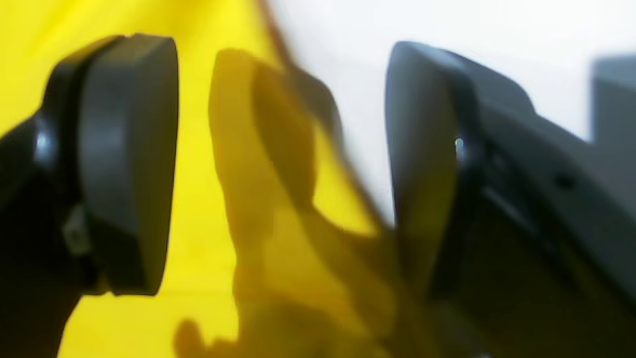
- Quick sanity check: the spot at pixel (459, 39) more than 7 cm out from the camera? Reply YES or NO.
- YES
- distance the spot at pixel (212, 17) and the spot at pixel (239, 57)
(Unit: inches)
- It comes to 0.4 in.
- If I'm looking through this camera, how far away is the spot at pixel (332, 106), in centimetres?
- It's about 12.0 cm away.
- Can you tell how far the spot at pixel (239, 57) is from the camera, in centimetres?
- About 12.5 cm.
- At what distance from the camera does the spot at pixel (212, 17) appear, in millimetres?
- Maybe 126 mm.
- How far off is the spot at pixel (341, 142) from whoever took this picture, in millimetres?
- Around 120 mm.
